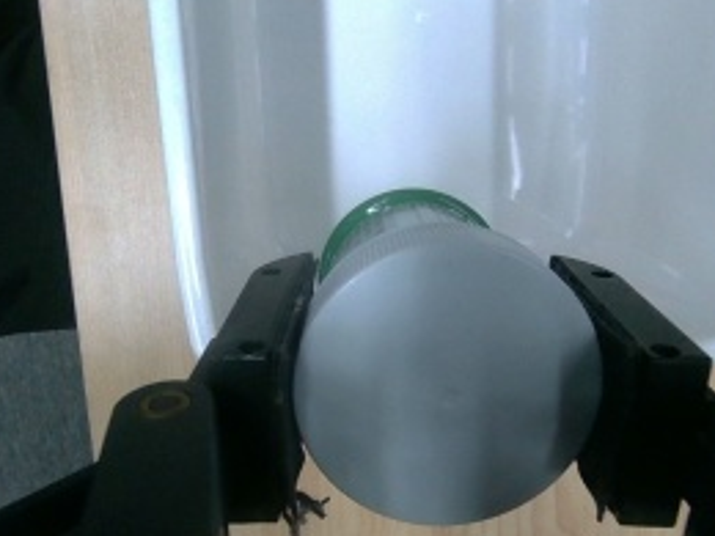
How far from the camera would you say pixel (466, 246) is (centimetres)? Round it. about 8 centimetres
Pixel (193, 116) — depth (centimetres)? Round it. about 26 centimetres
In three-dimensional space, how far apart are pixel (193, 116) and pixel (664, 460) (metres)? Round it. about 0.24 metres
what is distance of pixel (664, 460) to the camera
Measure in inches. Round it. about 3 inches
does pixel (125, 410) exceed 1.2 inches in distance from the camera yes
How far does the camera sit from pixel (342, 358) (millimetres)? about 78 millimetres
